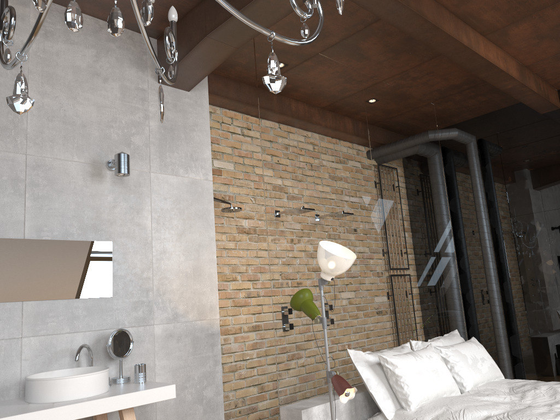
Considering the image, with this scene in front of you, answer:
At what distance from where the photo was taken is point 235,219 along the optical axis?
4702mm

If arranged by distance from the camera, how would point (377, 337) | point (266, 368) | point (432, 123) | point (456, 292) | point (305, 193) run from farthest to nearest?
point (432, 123) > point (456, 292) > point (266, 368) > point (377, 337) > point (305, 193)

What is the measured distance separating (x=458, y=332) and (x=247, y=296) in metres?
2.09

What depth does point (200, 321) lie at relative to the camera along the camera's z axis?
373cm

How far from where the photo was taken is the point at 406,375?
11.1 ft

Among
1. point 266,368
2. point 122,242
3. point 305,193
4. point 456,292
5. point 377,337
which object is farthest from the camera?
point 456,292

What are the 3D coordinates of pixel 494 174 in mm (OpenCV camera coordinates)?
(2688, -449, 6073)

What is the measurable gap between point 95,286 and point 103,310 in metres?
0.17

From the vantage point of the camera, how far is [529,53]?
15.3ft

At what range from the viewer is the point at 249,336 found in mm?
4558

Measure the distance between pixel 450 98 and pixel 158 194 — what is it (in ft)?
12.1

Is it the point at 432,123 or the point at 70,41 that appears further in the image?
the point at 432,123

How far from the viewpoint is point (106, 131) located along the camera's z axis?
3.48 meters

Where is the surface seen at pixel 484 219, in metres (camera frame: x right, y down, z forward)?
(2.48, 0.11, 5.89)

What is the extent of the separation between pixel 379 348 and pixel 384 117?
227cm

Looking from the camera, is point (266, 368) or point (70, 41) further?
point (266, 368)

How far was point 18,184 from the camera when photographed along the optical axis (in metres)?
3.01

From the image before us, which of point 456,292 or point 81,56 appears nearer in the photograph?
point 81,56

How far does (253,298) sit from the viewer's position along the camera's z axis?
469 centimetres

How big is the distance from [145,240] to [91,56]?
1.39 m

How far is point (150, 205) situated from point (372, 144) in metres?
2.23

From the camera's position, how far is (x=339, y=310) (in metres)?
3.91

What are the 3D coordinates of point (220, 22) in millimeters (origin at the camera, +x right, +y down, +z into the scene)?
(-403, -1277, 3297)
